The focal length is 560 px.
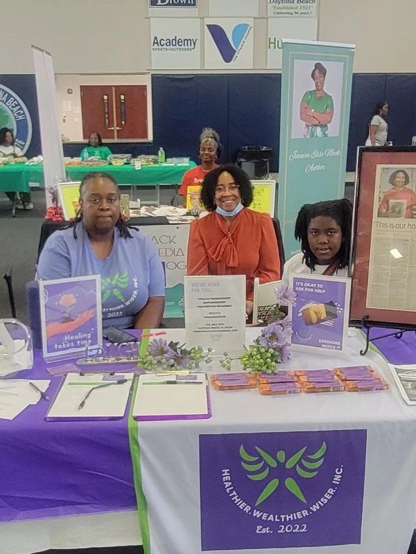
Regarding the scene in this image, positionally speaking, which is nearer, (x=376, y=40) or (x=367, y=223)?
(x=367, y=223)

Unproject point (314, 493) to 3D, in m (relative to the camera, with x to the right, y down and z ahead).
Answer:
(0.24, 0.49, 1.27)

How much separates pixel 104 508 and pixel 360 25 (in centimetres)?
927

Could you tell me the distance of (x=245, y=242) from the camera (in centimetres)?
269

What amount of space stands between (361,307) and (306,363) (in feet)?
0.73

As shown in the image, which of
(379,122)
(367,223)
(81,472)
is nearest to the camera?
(81,472)

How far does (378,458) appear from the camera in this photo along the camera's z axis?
1270 mm

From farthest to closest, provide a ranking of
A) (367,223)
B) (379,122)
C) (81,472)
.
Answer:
1. (379,122)
2. (367,223)
3. (81,472)

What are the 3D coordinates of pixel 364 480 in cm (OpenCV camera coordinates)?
(36, 47, 128)

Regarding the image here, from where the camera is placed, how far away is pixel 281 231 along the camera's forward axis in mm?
3637

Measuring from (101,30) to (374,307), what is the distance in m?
8.49

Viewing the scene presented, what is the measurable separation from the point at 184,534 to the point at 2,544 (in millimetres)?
416

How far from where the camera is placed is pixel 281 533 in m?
1.27

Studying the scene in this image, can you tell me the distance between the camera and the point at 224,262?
2.67 m

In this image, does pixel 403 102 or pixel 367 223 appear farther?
pixel 403 102

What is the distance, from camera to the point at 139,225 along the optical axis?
3758 mm

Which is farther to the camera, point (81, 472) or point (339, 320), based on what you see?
point (339, 320)

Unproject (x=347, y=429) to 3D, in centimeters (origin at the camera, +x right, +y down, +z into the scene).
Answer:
(31, 34, 126)

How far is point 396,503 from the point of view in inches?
50.3

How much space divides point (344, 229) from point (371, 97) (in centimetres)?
804

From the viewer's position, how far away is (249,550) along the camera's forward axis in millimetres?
1272

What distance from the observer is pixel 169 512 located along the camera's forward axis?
1.27 m

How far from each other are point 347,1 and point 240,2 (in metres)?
1.68
